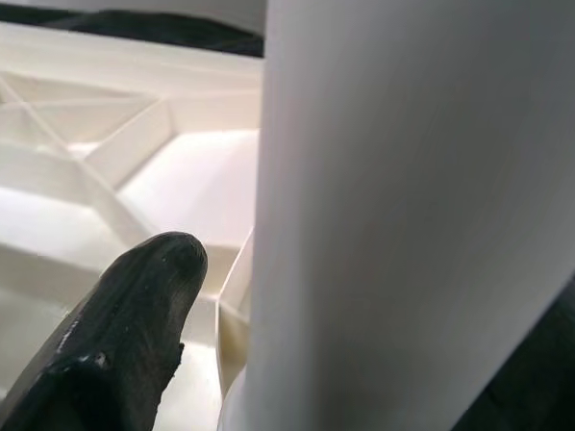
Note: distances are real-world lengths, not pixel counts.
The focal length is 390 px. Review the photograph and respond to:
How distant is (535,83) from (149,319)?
0.202ft

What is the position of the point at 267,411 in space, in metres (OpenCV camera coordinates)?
(-0.004, 0.037, 0.075)

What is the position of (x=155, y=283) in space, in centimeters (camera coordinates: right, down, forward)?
(-2.4, 1.2, 7.1)

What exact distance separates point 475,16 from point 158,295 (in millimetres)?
62

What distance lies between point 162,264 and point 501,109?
0.063 metres

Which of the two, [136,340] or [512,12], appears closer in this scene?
[512,12]

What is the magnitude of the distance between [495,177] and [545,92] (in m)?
0.010

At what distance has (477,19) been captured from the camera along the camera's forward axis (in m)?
0.035

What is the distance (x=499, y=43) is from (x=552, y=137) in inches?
0.51

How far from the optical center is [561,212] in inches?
2.00

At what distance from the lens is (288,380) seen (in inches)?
2.52

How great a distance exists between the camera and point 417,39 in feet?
0.144

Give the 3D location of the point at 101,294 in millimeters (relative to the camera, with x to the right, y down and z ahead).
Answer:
(-32, 13, 66)

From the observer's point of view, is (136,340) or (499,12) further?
(136,340)

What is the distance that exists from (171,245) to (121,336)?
0.026 meters

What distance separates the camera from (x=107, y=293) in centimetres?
6.6

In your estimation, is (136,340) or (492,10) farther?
(136,340)

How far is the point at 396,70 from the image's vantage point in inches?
1.96

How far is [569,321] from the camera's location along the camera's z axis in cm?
6.4

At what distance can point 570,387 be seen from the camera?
6.3 cm

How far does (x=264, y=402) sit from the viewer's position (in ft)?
0.242
